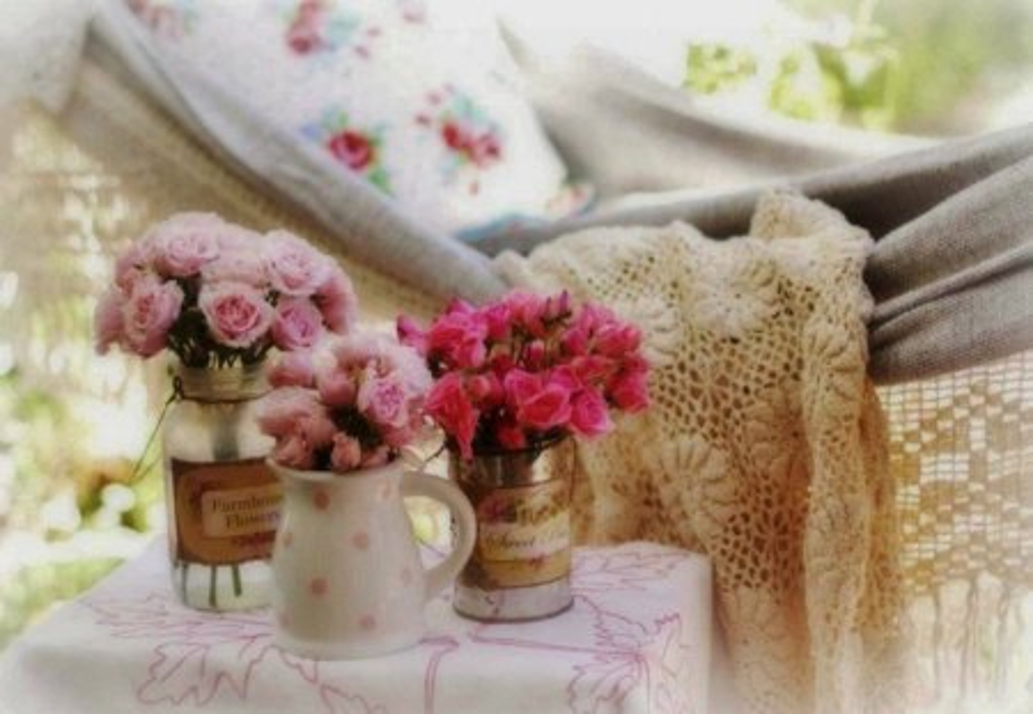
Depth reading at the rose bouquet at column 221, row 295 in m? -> Approximately 1.47 metres.
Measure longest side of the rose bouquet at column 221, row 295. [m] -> Best guess, 0.16 metres.
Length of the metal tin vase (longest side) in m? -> Probably 0.11 metres.
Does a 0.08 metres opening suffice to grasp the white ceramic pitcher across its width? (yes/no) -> No
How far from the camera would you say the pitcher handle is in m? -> Roughly 1.48 metres from the viewpoint.
